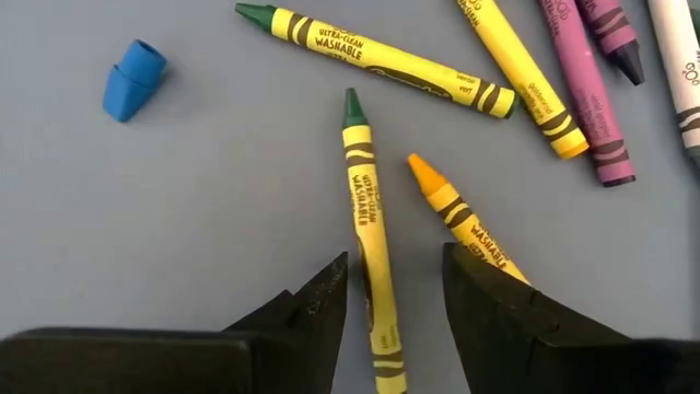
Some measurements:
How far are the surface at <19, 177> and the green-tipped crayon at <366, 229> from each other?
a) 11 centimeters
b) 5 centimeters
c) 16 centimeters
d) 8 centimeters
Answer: a
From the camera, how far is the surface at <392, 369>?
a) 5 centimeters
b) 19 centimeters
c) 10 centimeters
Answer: c
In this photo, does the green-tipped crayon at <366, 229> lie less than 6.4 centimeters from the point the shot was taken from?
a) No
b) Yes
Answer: a
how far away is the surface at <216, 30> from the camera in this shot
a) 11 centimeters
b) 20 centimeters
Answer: a
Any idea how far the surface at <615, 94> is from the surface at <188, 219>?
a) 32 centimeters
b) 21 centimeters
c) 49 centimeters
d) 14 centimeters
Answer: d
